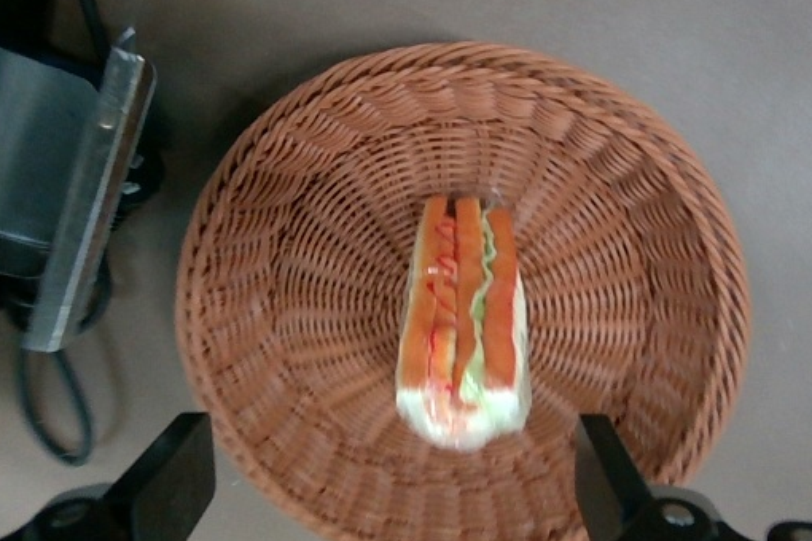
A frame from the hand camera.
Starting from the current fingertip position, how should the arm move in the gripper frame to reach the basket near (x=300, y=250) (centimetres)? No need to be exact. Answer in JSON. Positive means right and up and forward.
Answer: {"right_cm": -7, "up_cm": 1, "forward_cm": 19}
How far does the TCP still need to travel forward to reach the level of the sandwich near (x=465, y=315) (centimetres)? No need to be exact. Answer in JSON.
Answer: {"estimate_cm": 10}
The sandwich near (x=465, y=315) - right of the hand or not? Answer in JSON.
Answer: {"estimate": true}
